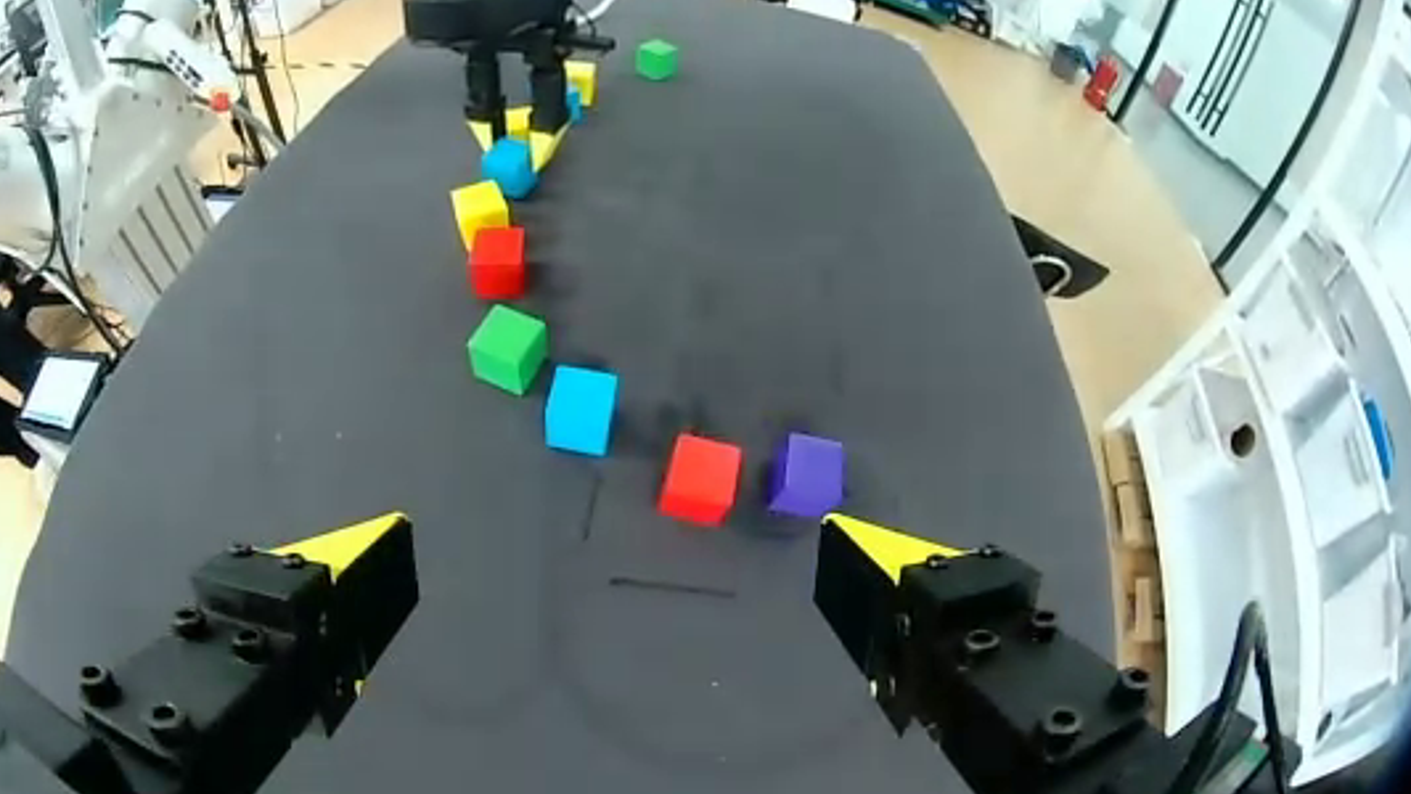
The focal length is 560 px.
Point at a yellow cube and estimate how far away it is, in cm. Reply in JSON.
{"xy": [480, 207], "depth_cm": 33.5}
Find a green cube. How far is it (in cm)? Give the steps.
Pixel: (509, 345)
Edges: (491, 382), (524, 315)
Size in pixels = √((524 - 491)² + (382 - 315)²) = 75 px
Physical size ≈ 3.8 cm
Distance from the camera = focal length × physical size / size in pixels = 560 × 3.8 / 75 = 28.4 cm
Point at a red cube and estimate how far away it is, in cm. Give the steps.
Pixel: (705, 472)
Edges: (668, 473), (738, 490)
Size in pixels = √((738 - 668)² + (490 - 473)²) = 72 px
Physical size ≈ 3.2 cm
Distance from the camera = focal length × physical size / size in pixels = 560 × 3.2 / 72 = 24.9 cm
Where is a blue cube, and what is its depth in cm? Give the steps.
Pixel: (581, 398)
Edges: (573, 450), (587, 369)
Size in pixels = √((587 - 573)² + (450 - 369)²) = 82 px
Physical size ≈ 3.9 cm
Distance from the camera = focal length × physical size / size in pixels = 560 × 3.9 / 82 = 26.6 cm
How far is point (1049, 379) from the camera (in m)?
0.320
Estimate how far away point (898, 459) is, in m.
0.279
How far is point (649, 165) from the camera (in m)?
0.422
